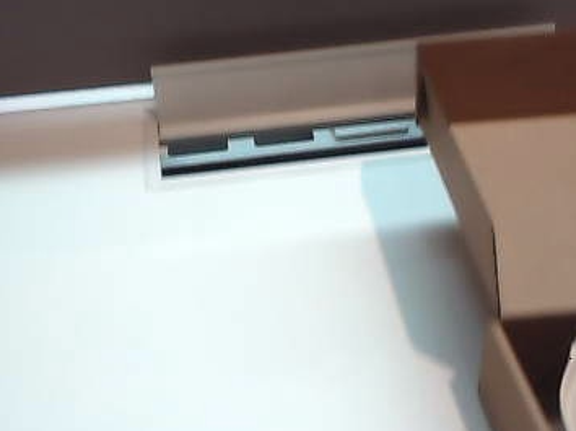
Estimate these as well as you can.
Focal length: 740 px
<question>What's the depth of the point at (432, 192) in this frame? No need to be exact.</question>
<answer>23 inches</answer>
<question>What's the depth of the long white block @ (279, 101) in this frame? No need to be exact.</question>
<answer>27 inches</answer>
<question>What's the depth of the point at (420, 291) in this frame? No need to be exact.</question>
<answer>20 inches</answer>
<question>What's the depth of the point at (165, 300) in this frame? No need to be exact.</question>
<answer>20 inches</answer>
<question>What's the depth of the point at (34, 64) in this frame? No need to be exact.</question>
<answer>26 inches</answer>
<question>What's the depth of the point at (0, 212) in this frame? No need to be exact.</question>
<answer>23 inches</answer>
